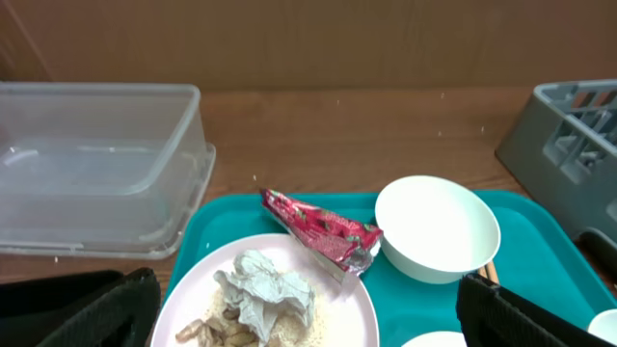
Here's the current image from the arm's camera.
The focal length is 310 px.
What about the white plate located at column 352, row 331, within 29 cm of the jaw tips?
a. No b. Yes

b

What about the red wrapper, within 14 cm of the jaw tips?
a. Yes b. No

b

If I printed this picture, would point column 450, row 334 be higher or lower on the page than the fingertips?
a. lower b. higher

a

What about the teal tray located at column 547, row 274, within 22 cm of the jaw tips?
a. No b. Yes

a

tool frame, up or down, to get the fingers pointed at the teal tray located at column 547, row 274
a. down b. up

a

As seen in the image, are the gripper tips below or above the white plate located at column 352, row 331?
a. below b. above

b

